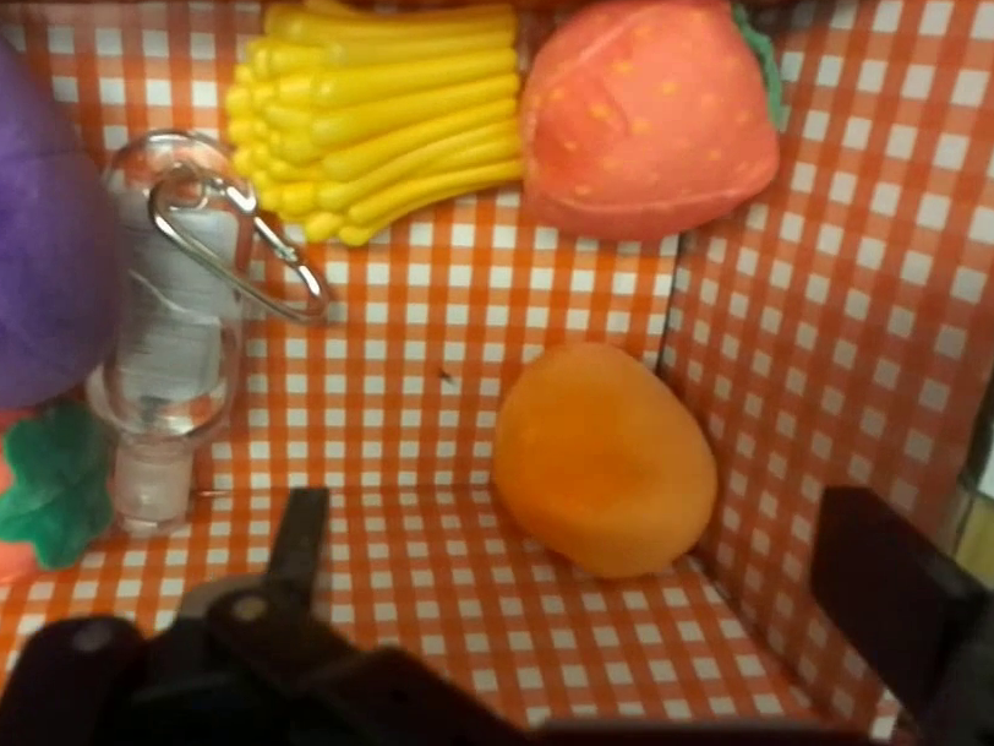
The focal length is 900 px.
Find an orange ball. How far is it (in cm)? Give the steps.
Position in the image: (602, 462)
Edges: (508, 391), (700, 533)
Size in pixels = √((700 − 508)² + (533 − 391)²) = 239 px
Real size ≈ 5.9 cm
Distance from the camera = focal length × real size / size in pixels = 900 × 5.9 / 239 = 22.2 cm
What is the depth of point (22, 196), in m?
0.163
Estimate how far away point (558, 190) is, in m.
0.188
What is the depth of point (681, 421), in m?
0.221
